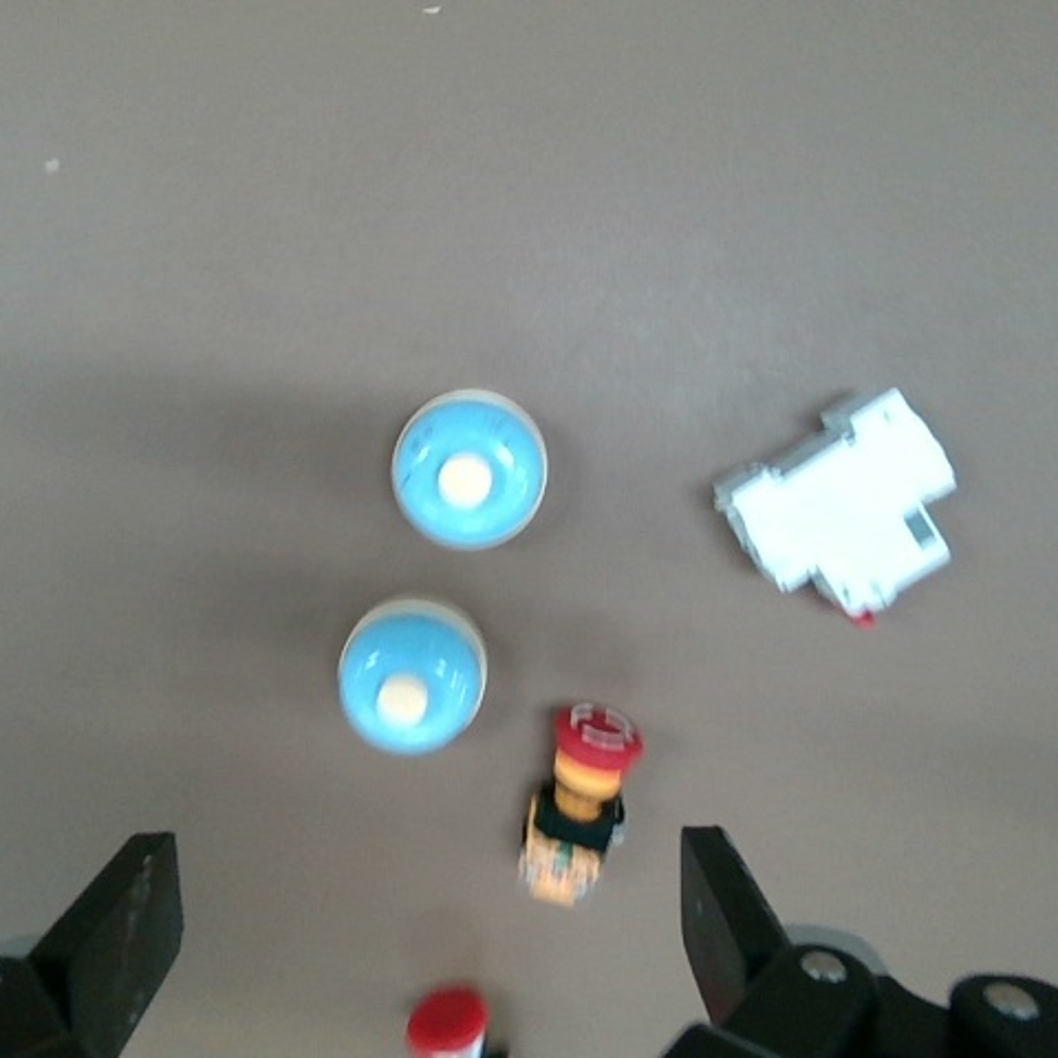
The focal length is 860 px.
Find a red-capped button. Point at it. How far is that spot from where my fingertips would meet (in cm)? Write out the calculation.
Where the fingertips would meet: at (429, 843), depth ≈ 16.4 cm
Red-capped button: at (596, 737), depth ≈ 35.4 cm
Forward = object depth - fingertip depth = 35.4 - 16.4 = 19.0 cm
Right of the fingertips ≈ 5.7 cm
Down from the fingertips ≈ 2.5 cm
Total distance = √(forward² + right² + down²) = √(19.0² + 5.7² + 2.5²) = 20.0 cm
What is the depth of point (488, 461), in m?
0.322
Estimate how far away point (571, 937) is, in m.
0.396
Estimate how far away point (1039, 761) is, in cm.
36.8
